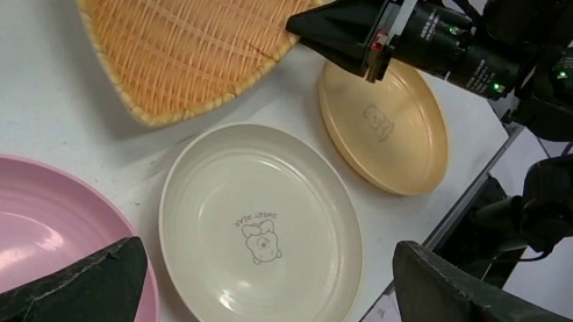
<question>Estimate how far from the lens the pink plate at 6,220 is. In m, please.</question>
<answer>roughly 0.293 m</answer>
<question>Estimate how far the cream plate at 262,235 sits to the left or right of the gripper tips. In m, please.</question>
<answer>0.014 m left</answer>
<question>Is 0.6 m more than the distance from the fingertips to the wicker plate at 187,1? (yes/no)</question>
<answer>yes</answer>
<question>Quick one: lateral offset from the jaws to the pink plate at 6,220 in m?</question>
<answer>0.175 m left</answer>
